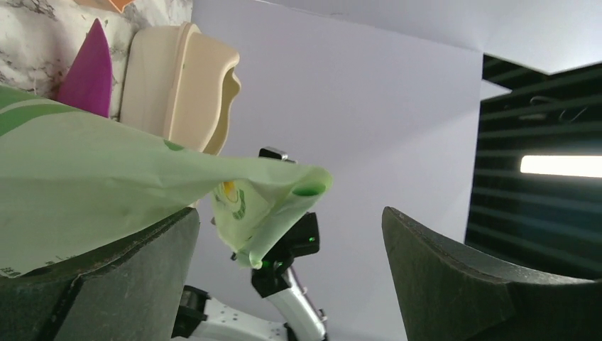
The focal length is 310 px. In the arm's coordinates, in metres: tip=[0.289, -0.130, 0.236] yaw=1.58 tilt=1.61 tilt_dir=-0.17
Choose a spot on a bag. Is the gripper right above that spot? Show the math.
Bag: at (96, 179)
Going straight down, the gripper lands at: (172, 203)
Error right in the picture: about 0.002 m
Error up in the picture: about -0.008 m, ignoring height (the point only appears above the landing spot because of the viewpoint)
Picture right, in the arm's axes = (cos(yaw), sin(yaw)) = (cos(1.58), sin(1.58)) = (-0.009, 1.000)
Picture up, in the arm's axes = (-sin(yaw), cos(yaw)) = (-1.000, -0.009)
Move = error right * picture right + error up * picture up = 0.002 * (-0.009, 1.000) + (-0.008) * (-1.000, -0.009) = (0.008, 0.002) m
Goal = tip + move = (0.289, -0.130) + (0.008, 0.002) = (0.297, -0.128) m
Distance to move = sqrt(0.008^2 + 0.002^2) = 0.008 m
Lined up (within 0.02 m)? 0.008 < 0.02, so yes
